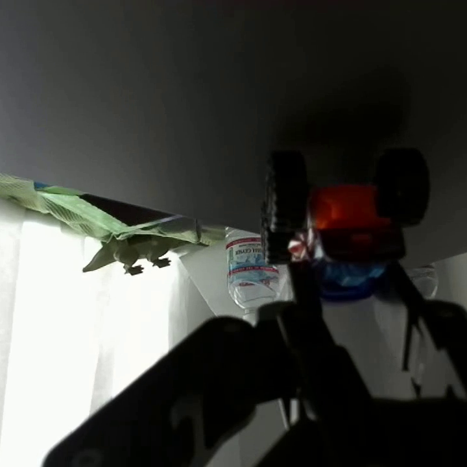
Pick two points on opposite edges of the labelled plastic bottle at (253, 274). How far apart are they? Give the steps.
Physical size ≈ 6.2 cm
Opposite edges: (227, 276), (278, 274)
Size in the image = √((278 - 227)² + (276 - 274)²) = 51 px
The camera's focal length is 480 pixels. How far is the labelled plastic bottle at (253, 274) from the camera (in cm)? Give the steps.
Depth = focal length · physical size / size in the image = 480 · 6.2 / 51 = 58.4 cm
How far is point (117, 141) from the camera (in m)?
0.160
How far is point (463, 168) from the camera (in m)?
0.193
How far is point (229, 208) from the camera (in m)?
0.218
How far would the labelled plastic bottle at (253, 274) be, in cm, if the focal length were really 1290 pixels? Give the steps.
Depth = focal length · physical size / size in the image = 1290 · 6.2 / 51 = 156.8 cm
